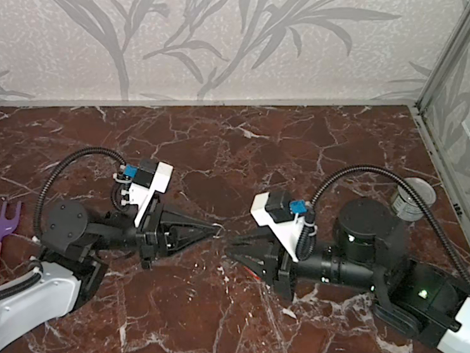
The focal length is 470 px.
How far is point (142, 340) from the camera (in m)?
0.85
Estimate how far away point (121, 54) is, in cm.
116.9
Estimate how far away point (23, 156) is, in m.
1.13
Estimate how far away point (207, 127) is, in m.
1.19
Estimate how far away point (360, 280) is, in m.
0.57
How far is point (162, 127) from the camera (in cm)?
119.2
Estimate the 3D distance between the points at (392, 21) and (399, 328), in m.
0.81
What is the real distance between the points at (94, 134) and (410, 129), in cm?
81.1
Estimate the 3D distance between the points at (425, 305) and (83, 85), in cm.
95.8
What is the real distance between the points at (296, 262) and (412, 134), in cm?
75.7
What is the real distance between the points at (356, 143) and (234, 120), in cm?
31.0
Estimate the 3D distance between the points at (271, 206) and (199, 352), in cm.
41.7
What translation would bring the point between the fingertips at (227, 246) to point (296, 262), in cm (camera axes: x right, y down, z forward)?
8.0, 0.3, -7.6
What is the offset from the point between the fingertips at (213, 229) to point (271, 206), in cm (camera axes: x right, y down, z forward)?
6.4, -4.6, -9.6
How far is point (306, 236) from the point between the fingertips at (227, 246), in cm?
13.4
